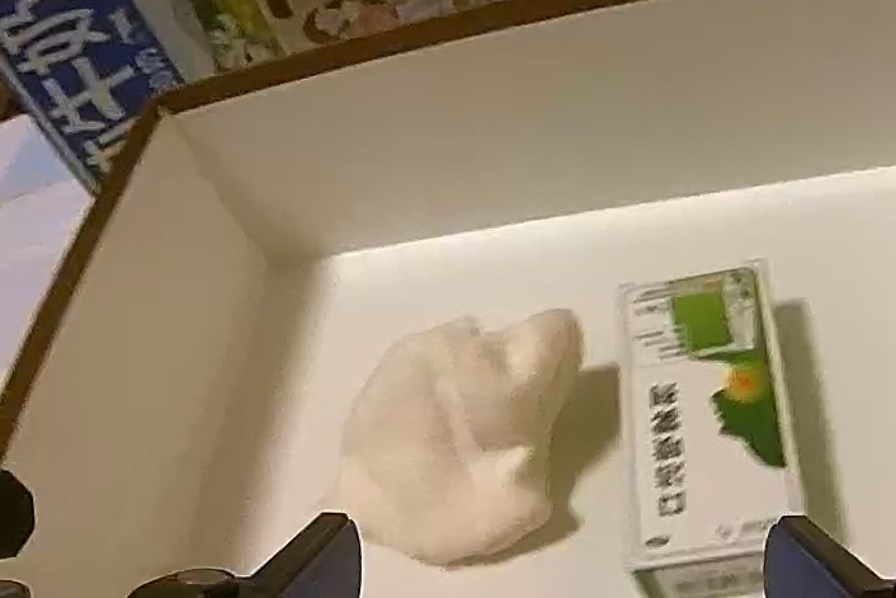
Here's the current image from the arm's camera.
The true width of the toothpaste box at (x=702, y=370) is 5.4 cm.
